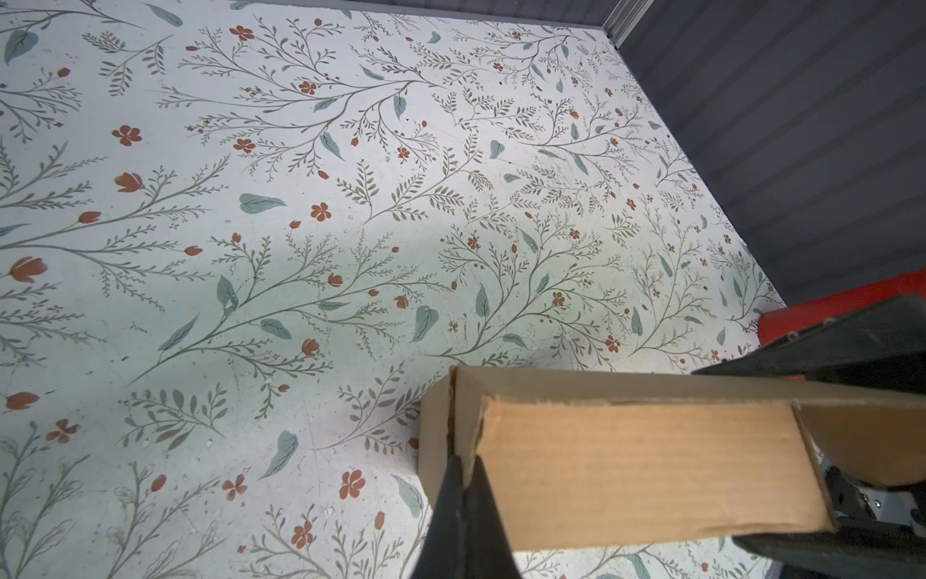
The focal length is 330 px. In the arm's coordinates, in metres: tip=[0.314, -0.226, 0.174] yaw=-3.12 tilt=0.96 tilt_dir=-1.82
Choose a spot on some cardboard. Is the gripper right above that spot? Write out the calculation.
Cardboard: at (622, 459)
Going straight down, the gripper lands at: (380, 465)
Error right in the image: about 0.063 m
Error up in the image: about 0.004 m
Image right, in the arm's axes = (cos(yaw), sin(yaw)) = (cos(-3.12), sin(-3.12)) = (-1.000, -0.022)
Image up, in the arm's axes = (-sin(yaw), cos(yaw)) = (0.022, -1.000)
Move = error right * image right + error up * image up = 0.063 * (-1.000, -0.022) + 0.004 * (0.022, -1.000) = (-0.063, -0.005) m
Target = tip + move = (0.314, -0.226) + (-0.063, -0.005) = (0.251, -0.231) m
Distance to move = sqrt((-0.063)^2 + (-0.005)^2) = 0.063 m
Lined up (within 0.02 m)? 0.063 >= 0.02, so no
